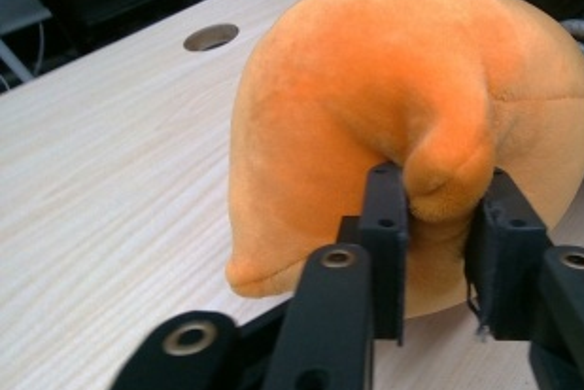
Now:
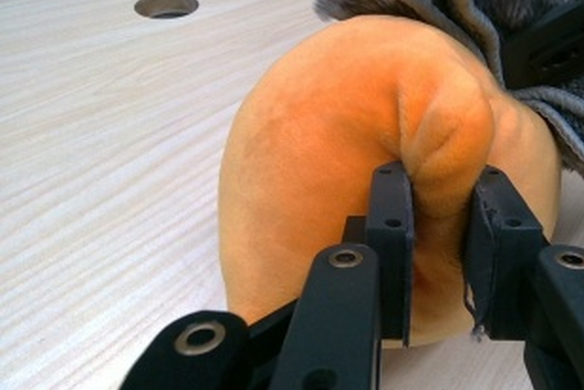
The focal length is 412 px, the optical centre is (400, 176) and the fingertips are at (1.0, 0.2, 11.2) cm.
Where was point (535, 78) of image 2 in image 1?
[560, 5]
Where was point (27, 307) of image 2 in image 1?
[115, 331]
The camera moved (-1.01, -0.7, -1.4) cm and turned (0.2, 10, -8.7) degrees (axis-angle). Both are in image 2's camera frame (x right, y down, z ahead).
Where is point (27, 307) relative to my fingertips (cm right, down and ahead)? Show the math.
Same point in image 1: (115, 331)
Lens distortion: small
With the camera's turn undone = (115, 331) rotated by (-0.2, -10, 8.7) degrees = (-33, 300)
Parallax in x = -33 − 27 = -60 px
Pixels from centre = -33 − 400 = -433 px
Depth = (focal length × move right − pixels from centre × move ahead) / parallax = (412 × (-1.01) − (-433) × (-1.4)) / (-60) = (-416.12 − 606.2) / (-60) = -1022.32 / (-60) = 17.0 cm
Right of the camera ≈ -15.6 cm
Down from the camera ≈ 5.5 cm
Offset = (right, down, depth) − fingertips = (-15.6, 5.5, 17.0) − (1.0, 0.2, 11.2) = (-16.6, 5.3, 5.8) cm
Between the fingers? no
